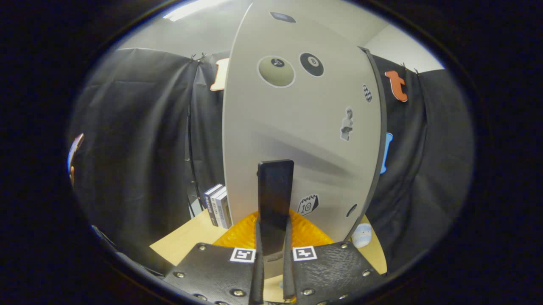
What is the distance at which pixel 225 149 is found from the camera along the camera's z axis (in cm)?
9.9

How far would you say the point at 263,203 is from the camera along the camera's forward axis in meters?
0.103

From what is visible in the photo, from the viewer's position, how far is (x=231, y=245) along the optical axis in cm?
7.2

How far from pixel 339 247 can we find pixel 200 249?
0.083 m

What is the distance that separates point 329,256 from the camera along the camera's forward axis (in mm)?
53

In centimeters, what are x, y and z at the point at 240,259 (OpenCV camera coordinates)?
(-1.8, 6.3, 5.4)

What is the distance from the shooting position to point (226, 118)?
94mm

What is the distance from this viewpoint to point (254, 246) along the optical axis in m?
0.073

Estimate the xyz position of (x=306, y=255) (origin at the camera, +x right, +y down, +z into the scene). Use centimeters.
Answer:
(1.8, 6.2, 5.7)

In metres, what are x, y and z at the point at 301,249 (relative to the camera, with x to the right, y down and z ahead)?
(0.016, 0.061, 0.063)

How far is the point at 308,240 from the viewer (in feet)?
0.258

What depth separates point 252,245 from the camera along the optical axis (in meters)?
0.074

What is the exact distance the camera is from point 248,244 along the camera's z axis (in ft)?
0.245
